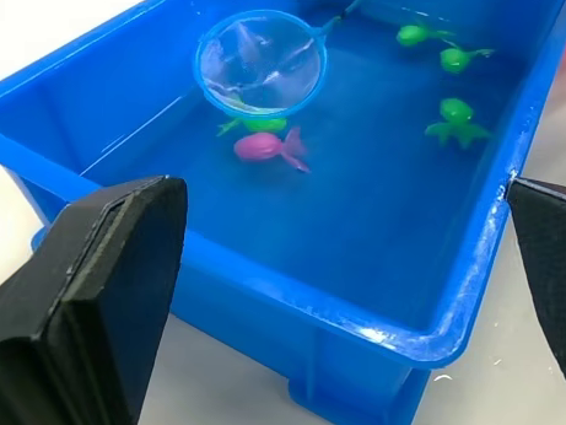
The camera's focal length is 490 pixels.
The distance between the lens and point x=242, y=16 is 10.6 in.
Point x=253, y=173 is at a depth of 10.4 in.
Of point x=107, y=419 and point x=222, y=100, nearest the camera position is point x=107, y=419.
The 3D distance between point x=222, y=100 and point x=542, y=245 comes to 8.1 in.
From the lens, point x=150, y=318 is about 3.0 in away.
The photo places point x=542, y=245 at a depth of 3.2 in.
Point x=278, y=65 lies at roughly 11.0 in from the camera.
